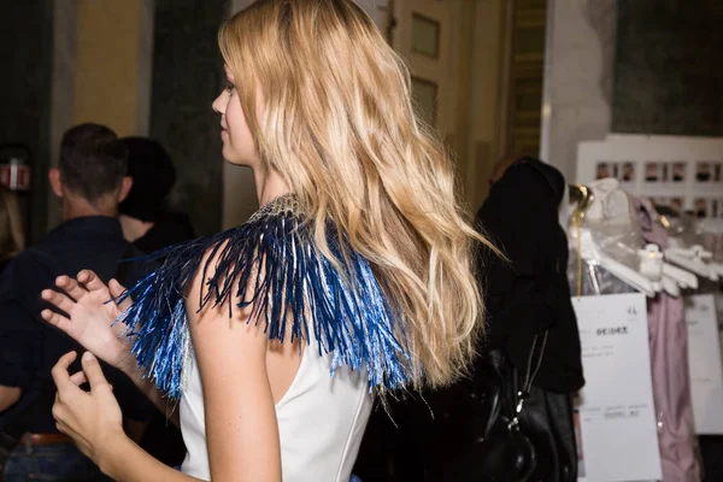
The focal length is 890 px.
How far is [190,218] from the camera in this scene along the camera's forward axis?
3.75m

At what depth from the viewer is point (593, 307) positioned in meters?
2.54

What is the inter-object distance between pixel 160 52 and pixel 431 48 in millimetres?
1341

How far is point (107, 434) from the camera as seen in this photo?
3.95 ft

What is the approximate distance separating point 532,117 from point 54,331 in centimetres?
468

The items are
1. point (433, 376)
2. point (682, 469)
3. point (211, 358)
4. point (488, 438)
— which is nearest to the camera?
point (211, 358)

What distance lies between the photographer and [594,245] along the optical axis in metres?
2.62

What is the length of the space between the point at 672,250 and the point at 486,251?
950mm

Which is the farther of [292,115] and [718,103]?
[718,103]

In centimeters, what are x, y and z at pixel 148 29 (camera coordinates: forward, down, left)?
(388, -93, 93)

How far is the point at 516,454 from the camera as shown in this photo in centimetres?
222

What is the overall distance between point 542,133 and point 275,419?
9.93 feet

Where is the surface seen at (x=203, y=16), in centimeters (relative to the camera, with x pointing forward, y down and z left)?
(375, -95, 67)

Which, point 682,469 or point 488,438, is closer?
point 488,438

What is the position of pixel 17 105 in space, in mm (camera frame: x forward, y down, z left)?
(4191, -641, 1627)

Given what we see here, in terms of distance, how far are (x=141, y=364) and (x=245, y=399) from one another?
0.25 m

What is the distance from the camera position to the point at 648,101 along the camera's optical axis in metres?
3.77

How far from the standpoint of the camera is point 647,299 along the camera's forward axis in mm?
2762

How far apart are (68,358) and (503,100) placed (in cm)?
506

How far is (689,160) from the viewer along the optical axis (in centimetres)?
369

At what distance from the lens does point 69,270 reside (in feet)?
7.36

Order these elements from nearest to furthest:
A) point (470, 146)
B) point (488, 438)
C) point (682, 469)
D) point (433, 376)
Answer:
1. point (433, 376)
2. point (488, 438)
3. point (682, 469)
4. point (470, 146)

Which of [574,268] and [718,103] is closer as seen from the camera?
[574,268]
